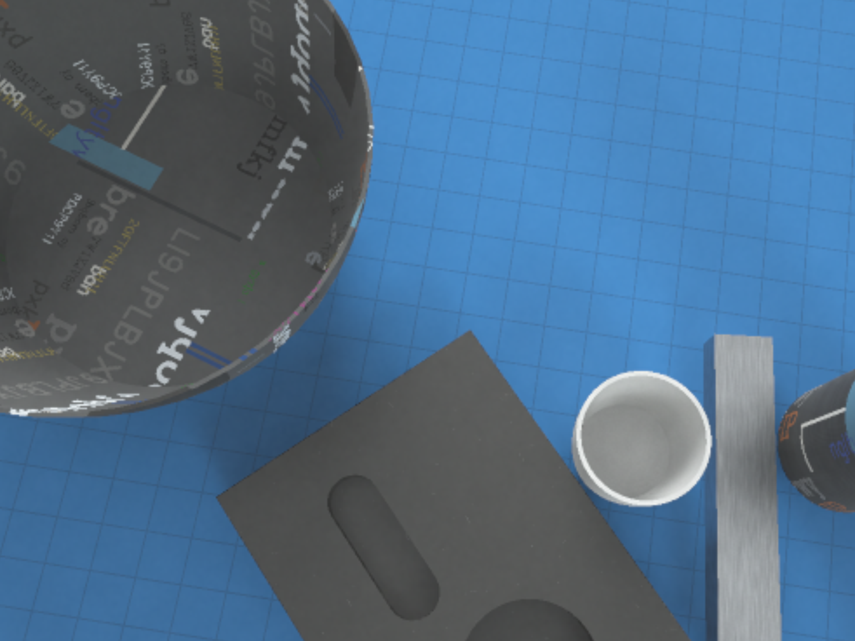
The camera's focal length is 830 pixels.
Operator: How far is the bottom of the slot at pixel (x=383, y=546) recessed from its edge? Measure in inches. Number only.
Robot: 0.3
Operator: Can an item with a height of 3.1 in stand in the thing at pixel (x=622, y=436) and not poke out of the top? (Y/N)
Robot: N.
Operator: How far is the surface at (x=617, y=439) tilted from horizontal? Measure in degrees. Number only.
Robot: 0
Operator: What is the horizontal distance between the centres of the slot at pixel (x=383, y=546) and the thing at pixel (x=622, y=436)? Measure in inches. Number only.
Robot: 4.1
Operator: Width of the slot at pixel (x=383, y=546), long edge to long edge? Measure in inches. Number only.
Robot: 0.8
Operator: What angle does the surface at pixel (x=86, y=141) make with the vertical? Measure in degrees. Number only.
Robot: 90
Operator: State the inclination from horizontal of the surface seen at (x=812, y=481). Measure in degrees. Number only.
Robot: 90
